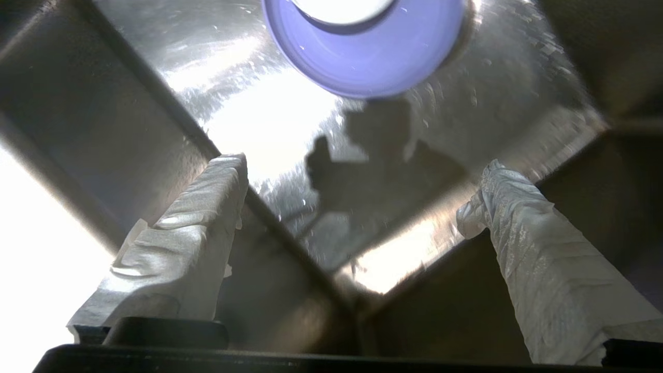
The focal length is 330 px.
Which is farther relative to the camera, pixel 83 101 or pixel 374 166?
pixel 374 166

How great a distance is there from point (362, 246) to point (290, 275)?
9.0 centimetres

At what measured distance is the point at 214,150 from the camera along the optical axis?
34.1 centimetres

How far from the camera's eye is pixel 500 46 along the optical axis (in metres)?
0.34

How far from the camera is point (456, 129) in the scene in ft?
1.13

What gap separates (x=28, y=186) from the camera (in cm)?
17.2

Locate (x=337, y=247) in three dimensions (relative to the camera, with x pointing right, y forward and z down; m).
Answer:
(0.005, 0.367, 0.066)

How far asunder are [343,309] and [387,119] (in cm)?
20.5

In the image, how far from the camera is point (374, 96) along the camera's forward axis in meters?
0.34

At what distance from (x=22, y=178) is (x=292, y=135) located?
8.60 inches

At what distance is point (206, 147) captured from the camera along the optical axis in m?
0.34

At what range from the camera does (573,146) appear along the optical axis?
35.7 cm

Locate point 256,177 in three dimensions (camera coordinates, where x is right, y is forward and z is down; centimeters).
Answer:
(-8.0, 35.2, -1.0)

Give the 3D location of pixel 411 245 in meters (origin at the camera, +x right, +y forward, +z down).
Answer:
(0.085, 0.365, 0.063)

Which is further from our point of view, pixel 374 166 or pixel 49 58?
pixel 374 166

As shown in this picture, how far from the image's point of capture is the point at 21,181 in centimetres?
17.1

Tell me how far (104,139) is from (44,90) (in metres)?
0.04

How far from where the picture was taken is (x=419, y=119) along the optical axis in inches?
13.55

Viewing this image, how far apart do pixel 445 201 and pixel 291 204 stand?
0.535ft

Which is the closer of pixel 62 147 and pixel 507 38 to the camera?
pixel 62 147

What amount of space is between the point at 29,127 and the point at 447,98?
33.4 cm
